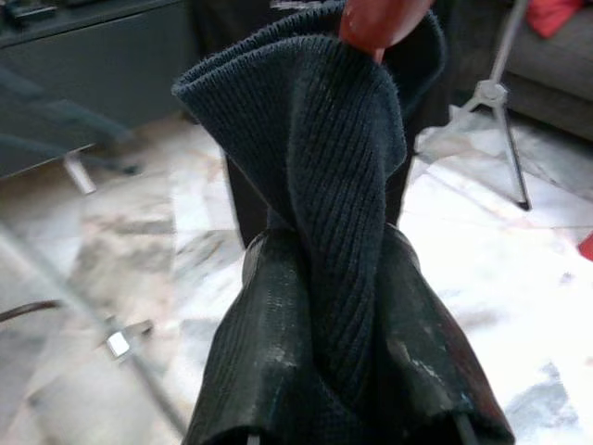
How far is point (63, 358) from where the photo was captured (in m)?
0.911

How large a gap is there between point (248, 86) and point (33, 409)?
3.501ft

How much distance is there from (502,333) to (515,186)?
0.479 metres

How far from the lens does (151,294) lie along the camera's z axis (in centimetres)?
102.6

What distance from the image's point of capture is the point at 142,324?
36.08 inches

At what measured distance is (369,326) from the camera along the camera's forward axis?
60mm

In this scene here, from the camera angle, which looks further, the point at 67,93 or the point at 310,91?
the point at 67,93

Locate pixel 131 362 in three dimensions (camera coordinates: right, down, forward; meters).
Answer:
(-0.271, 0.225, 0.591)

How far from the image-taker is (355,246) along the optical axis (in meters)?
0.062

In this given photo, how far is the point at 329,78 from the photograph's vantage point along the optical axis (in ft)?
0.209

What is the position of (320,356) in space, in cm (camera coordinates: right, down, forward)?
(0.3, 2.2, 6.1)

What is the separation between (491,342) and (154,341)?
81.0 centimetres

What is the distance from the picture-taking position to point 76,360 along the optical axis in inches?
35.61

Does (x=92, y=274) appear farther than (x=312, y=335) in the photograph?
Yes

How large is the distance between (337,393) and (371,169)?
0.123ft

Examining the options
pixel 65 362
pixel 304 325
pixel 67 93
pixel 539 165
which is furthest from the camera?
pixel 539 165

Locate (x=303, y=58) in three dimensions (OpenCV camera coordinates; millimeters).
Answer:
(0, -29, 65)

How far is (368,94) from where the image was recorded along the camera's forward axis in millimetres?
65

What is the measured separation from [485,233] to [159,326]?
3.078 ft

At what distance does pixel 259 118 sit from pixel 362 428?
5.9 cm

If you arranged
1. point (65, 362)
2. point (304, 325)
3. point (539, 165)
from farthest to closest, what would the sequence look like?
point (539, 165), point (65, 362), point (304, 325)

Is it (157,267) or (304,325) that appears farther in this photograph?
(157,267)

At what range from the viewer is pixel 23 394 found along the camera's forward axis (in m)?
0.860
